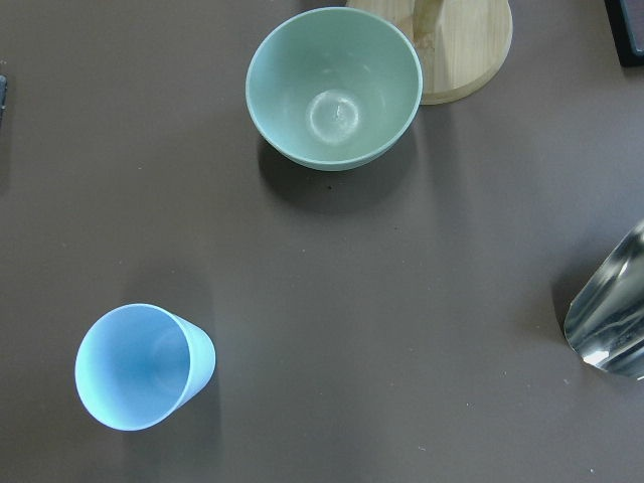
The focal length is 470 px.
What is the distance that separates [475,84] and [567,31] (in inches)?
3.93

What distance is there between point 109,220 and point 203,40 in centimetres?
18.8

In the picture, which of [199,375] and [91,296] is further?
[91,296]

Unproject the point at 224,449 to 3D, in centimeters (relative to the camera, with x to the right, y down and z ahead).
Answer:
(-7.5, 15.9, 35.4)

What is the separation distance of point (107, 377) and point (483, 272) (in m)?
0.287

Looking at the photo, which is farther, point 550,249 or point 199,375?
point 550,249

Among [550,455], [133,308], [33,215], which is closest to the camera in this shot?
[133,308]

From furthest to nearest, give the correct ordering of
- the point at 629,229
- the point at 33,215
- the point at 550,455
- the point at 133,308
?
1. the point at 33,215
2. the point at 629,229
3. the point at 550,455
4. the point at 133,308

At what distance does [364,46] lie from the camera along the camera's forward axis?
0.382 meters

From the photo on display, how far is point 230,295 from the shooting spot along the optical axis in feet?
1.246

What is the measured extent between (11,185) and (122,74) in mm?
141

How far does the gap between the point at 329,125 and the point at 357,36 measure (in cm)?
7.4

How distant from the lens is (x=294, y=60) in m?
0.387

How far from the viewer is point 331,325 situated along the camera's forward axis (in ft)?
1.209

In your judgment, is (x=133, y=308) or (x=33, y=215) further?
(x=33, y=215)

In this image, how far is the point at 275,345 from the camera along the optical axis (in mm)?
368

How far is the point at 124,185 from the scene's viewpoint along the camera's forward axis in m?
0.408

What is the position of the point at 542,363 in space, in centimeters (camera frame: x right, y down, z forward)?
(16.6, 9.3, 35.1)

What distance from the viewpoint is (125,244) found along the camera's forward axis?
396 mm

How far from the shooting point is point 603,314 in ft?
1.097

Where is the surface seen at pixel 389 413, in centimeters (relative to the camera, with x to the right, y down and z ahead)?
(5.0, 13.0, 35.1)

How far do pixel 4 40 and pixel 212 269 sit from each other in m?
0.318

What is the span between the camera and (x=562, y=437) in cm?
33.8
